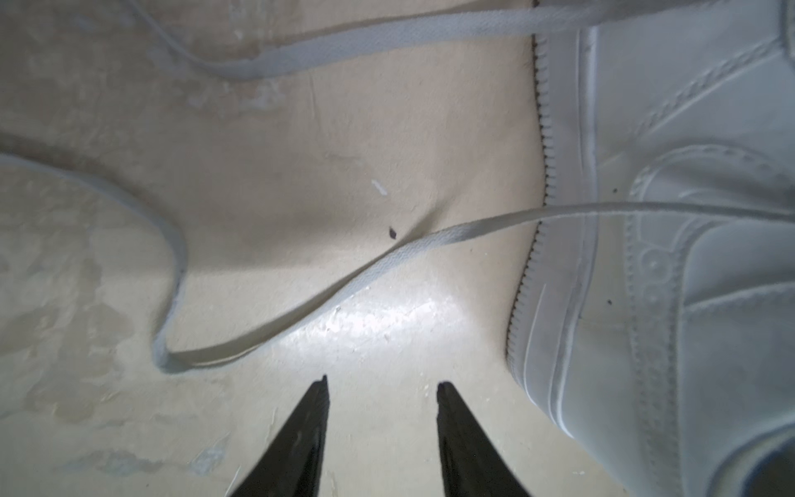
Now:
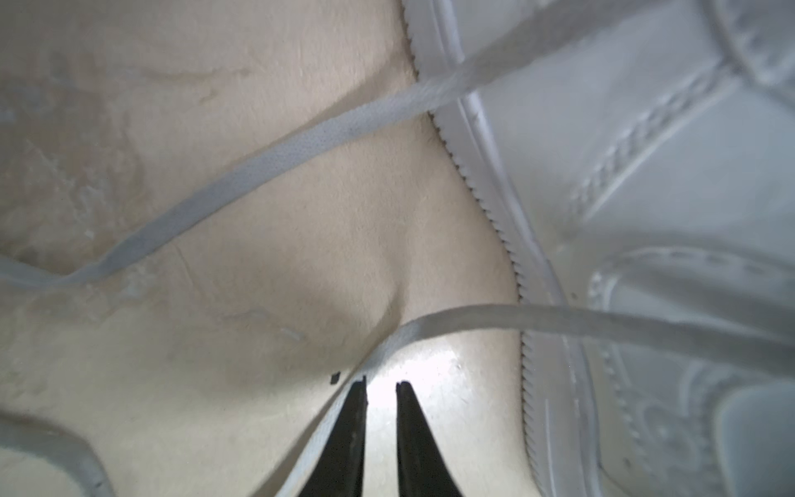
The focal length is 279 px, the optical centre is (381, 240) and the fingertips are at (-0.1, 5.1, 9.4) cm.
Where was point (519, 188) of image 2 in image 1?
[601, 110]
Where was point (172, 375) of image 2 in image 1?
[274, 191]
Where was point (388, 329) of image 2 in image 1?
[448, 208]
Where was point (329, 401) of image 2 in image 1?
[386, 252]
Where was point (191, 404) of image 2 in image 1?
[283, 221]
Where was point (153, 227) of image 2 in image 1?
[296, 51]
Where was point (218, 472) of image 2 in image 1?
[290, 285]
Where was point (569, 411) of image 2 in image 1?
[566, 285]
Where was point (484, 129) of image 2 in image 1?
[591, 59]
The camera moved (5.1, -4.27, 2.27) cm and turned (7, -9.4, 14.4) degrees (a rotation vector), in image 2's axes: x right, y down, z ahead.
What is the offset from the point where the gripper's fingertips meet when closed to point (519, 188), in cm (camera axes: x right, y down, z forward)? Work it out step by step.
Same point in image 1: (601, 110)
Lens distortion: small
Without the rotation = (601, 110) rotated by (-7, 9.4, -14.4) degrees = (627, 75)
Shift in y = 75 - 188 = -113 px
Pixels from centre = 75 - 240 = -165 px
Depth = (focal length · move down - pixels from centre · move ahead) / shift = (279 · (-4.27) - (-165) · 2.27) / (-113) = (-1191.33 - (-374.55)) / (-113) = -816.78 / (-113) = 7.2 cm
Right of the camera = (x - centre x) · depth / focal length = (519 - 381) · 7.2 / 279 = 3.6 cm
Down from the camera = (y - centre y) · depth / focal length = (188 - 240) · 7.2 / 279 = -1.3 cm
From the fingertips = (right, down, depth) - fingertips = (3.6, -1.3, 7.2) - (-0.1, 5.1, 9.4) = (3.7, -6.4, -2.2) cm
If I closed now, would that point be between the fingertips? no
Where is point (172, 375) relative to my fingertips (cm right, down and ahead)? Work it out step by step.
Same point in image 1: (274, 191)
Lens distortion: small
Without the rotation = (274, 191) rotated by (-7, 9.4, -14.4) degrees = (320, 248)
Shift in x = 320 - 172 = 148 px
Pixels from centre = 320 - 381 = -61 px
Depth = (focal length · move right - pixels from centre · move ahead) / shift = (279 · 5.1 - (-61) · 2.27) / 148 = (1422.9 - (-138.47)) / 148 = 1561.37 / 148 = 10.5 cm
Right of the camera ≈ -7.9 cm
Down from the camera ≈ 4.8 cm
From the fingertips = (right, down, depth) - fingertips = (-7.9, 4.8, 10.5) - (-0.1, 5.1, 9.4) = (-7.8, -0.3, 1.1) cm
If I closed now, would that point be between the fingertips? no
